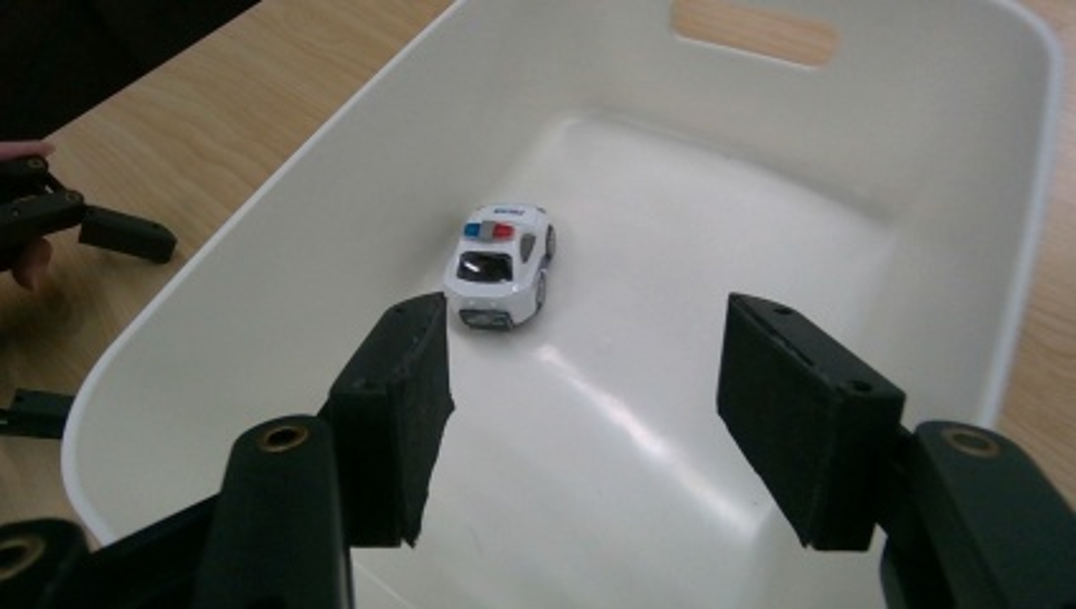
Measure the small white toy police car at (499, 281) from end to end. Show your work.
True size ≈ 5.3 cm
Endpoints: (499, 206), (499, 328)
Size in the image = 328 − 206 = 122 px
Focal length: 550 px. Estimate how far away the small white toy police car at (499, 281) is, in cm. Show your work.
Depth = focal length × true size / size in the image = 550 × 5.3 / 122 = 23.9 cm
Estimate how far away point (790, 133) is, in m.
0.256
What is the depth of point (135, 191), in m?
0.336
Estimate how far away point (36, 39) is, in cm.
93.0
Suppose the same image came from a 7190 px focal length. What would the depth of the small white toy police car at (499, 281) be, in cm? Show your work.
Depth = focal length × true size / size in the image = 7190 × 5.3 / 122 = 312.4 cm
